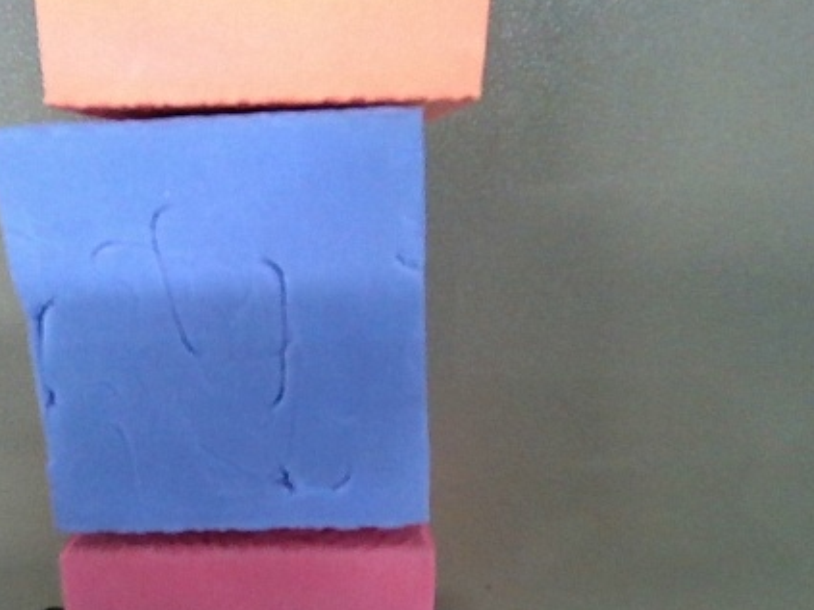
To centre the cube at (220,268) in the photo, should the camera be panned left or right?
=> Left
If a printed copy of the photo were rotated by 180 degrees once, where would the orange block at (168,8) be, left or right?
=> Right
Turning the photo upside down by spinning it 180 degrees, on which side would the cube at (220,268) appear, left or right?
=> Right
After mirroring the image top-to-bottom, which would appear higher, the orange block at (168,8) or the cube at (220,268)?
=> The cube
